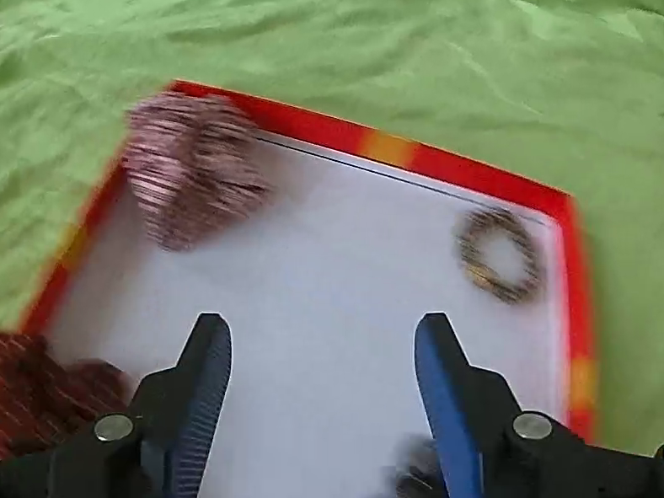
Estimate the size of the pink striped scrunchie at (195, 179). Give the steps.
True size ≈ 8.4 cm
Edge pixels: (167, 90), (221, 230)
Size in pixels = sqrt((221 - 167)^2 + (230 - 90)^2) = 150 px
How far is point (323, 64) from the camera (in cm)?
38.5
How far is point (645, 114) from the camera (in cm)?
41.5
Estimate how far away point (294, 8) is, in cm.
42.3
